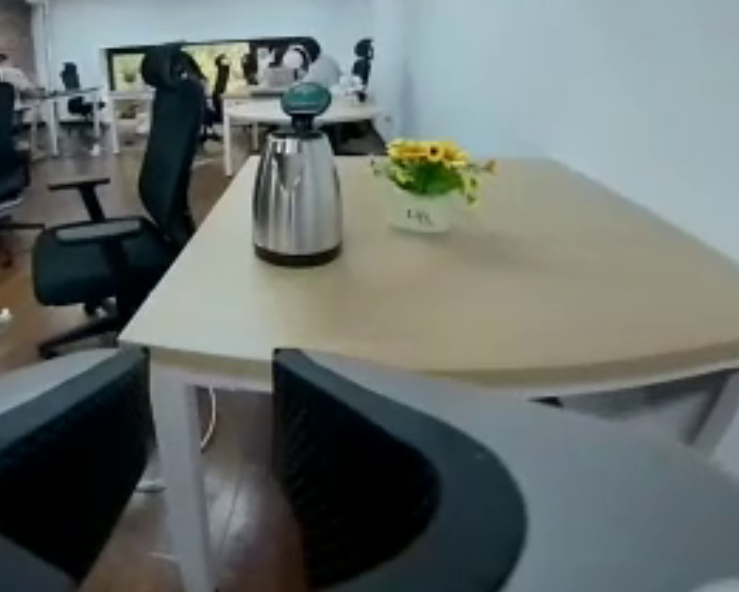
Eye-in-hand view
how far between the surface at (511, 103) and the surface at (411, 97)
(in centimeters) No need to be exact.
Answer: 181 cm
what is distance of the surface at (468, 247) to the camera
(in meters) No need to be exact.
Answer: 0.82 m
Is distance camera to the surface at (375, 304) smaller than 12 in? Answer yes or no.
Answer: no
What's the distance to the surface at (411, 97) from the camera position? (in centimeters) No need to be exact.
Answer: 331 cm
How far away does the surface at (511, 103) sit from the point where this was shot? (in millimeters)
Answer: 1705 mm
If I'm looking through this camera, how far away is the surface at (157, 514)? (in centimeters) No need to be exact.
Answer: 108 cm
